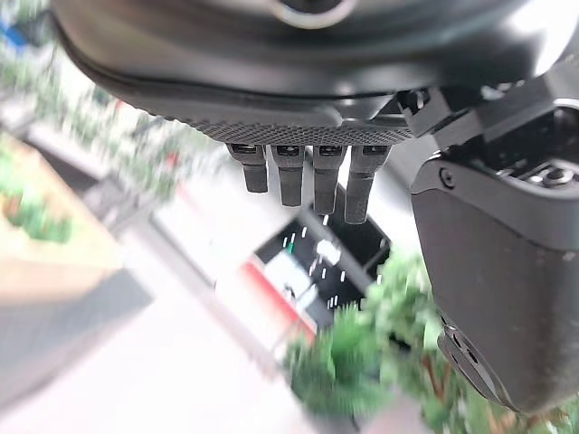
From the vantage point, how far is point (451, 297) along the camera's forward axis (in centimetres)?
8.4

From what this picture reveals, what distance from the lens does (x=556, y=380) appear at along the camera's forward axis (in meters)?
0.067

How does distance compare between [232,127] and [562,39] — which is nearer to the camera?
[562,39]

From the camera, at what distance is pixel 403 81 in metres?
0.050

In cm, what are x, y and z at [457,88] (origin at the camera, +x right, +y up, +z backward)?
(2.8, 2.5, -5.1)

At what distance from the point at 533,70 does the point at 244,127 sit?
0.063 meters

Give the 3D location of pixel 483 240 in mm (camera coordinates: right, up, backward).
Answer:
(40, -3, -62)

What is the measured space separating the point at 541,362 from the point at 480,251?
0.031m

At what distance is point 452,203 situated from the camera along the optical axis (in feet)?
0.216

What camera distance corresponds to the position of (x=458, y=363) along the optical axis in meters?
0.098

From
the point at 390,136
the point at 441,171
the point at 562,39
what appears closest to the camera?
the point at 562,39

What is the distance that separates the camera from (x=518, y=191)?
0.166ft

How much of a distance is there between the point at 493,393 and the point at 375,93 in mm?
98

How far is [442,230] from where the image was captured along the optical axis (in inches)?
2.88

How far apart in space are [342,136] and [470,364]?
0.085m

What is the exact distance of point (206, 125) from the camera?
71mm

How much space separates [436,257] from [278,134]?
0.195 feet

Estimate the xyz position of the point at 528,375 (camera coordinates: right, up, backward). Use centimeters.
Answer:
(5.6, -3.8, -7.0)

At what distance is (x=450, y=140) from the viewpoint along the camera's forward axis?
2.38 inches

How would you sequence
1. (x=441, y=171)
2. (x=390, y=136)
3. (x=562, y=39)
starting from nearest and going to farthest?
(x=562, y=39)
(x=441, y=171)
(x=390, y=136)

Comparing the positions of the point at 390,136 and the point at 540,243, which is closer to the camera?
the point at 540,243

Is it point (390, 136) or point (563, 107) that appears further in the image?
point (390, 136)
